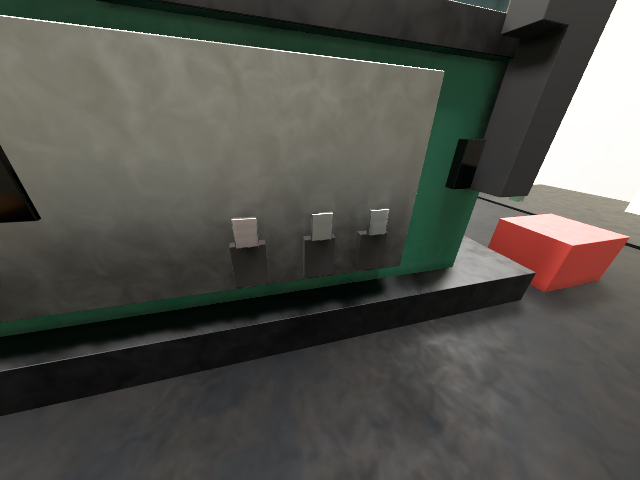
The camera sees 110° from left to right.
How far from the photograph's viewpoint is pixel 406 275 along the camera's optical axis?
0.769 meters

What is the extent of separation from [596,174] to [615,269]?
295.9 cm

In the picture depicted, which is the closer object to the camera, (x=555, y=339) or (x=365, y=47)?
(x=365, y=47)

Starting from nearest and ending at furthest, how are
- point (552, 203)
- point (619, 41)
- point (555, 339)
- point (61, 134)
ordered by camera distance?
point (61, 134) < point (555, 339) < point (552, 203) < point (619, 41)

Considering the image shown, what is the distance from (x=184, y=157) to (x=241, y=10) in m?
0.249

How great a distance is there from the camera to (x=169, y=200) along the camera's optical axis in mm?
402

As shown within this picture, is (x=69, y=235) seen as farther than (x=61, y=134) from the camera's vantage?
Yes

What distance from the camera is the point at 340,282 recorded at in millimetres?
708

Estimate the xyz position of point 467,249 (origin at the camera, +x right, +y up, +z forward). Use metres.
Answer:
(0.630, -0.041, 0.957)

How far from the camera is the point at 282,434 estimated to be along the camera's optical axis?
46.6 centimetres

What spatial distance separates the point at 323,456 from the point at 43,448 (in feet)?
1.779

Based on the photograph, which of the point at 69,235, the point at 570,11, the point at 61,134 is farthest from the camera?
the point at 570,11

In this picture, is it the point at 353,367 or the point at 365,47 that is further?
the point at 353,367

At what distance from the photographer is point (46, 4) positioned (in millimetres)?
320

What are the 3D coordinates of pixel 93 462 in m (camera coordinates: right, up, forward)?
(-0.423, -0.415, 0.418)

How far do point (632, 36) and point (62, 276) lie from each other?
512.2 cm

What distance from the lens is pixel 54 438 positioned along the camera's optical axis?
44.8 cm

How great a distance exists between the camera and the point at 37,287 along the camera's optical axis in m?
0.405

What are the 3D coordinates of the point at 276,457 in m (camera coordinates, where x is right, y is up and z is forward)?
(-0.084, -0.421, 0.434)

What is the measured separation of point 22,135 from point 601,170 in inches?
189.16

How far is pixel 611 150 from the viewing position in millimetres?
2764

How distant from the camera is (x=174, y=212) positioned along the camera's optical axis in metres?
0.413

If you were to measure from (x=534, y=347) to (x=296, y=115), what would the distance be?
3.039ft
